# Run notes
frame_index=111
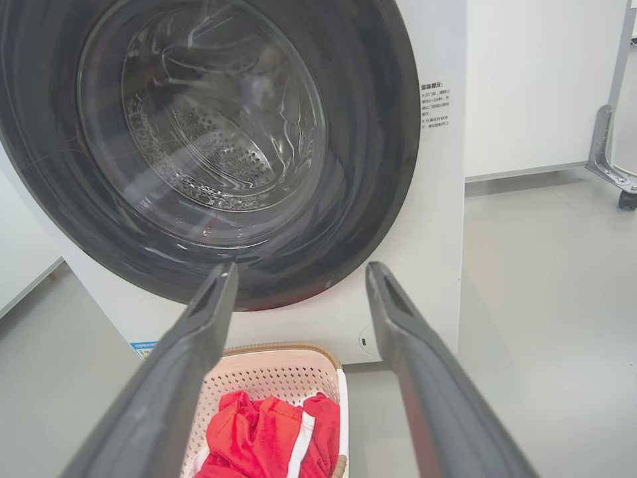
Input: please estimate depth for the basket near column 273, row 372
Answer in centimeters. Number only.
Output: 51.2
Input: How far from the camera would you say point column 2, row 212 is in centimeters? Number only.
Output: 107.4
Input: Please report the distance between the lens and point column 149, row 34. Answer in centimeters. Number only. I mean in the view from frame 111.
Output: 36.7
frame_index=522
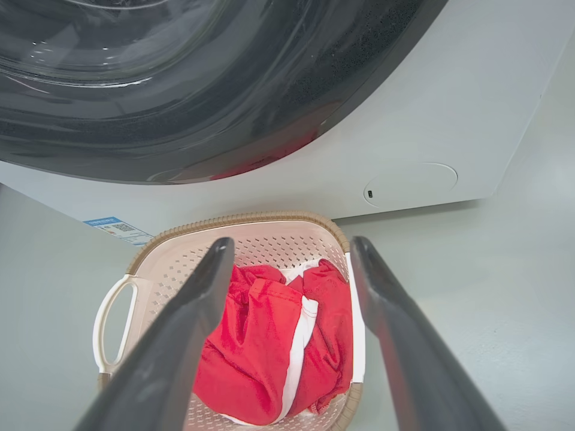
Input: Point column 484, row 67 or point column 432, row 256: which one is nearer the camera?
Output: point column 484, row 67
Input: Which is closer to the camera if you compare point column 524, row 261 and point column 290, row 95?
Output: point column 290, row 95
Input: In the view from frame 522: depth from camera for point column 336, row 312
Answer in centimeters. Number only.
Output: 29.7
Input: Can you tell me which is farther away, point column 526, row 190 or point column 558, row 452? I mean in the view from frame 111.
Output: point column 526, row 190
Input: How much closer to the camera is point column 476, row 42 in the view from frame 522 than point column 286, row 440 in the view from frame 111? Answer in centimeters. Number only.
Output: 20.6
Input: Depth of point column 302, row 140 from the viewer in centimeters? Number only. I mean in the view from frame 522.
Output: 26.8
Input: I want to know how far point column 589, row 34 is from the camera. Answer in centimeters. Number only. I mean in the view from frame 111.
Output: 82.8
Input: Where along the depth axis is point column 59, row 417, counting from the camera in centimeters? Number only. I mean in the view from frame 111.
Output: 70.0
